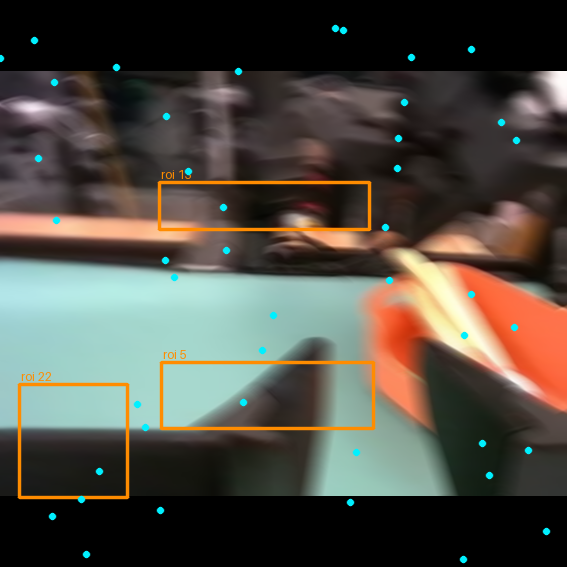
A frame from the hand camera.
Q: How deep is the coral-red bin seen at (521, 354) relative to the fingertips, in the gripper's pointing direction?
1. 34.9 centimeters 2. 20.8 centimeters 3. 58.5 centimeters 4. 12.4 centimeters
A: 2
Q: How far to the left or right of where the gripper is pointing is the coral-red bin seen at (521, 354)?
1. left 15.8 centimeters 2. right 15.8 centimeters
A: 2
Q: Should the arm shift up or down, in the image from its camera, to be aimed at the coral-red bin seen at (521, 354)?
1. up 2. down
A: 2
